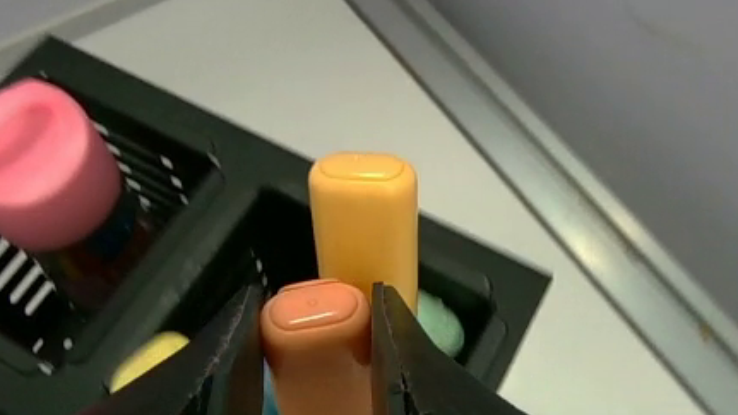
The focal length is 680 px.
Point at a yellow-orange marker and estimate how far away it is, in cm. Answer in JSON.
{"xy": [365, 222], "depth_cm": 14.2}
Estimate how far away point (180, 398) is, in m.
0.09
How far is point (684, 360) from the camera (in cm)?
30.3
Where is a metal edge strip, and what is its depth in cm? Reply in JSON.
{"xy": [543, 196], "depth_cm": 35.3}
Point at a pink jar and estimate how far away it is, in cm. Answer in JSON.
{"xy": [29, 162], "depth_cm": 18.5}
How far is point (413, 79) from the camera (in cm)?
41.0
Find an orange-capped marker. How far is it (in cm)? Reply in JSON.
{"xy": [321, 402], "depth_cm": 14.7}
